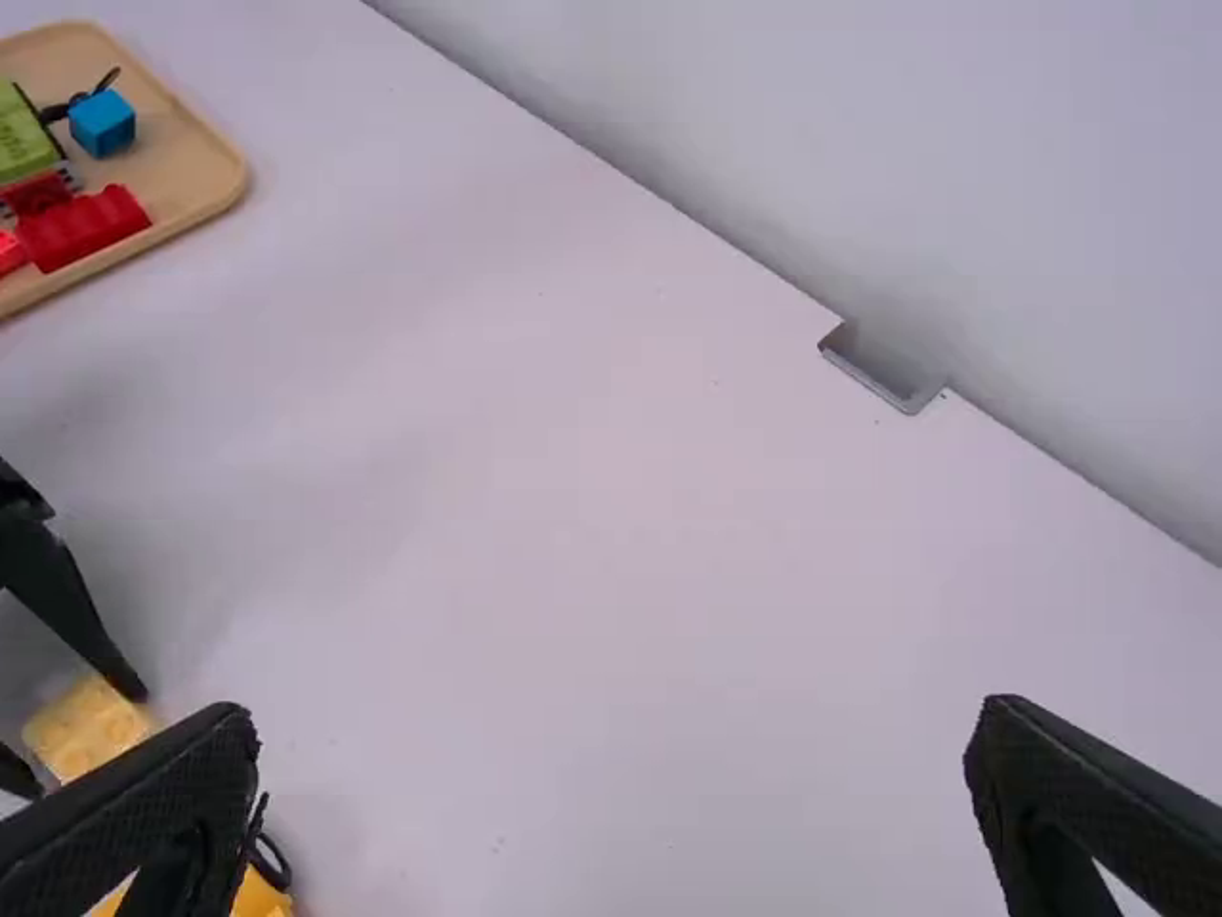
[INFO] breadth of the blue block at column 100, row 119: 39 millimeters
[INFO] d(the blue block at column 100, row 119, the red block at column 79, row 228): 93 millimeters
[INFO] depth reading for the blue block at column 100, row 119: 462 millimeters
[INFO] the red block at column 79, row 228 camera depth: 420 millimeters
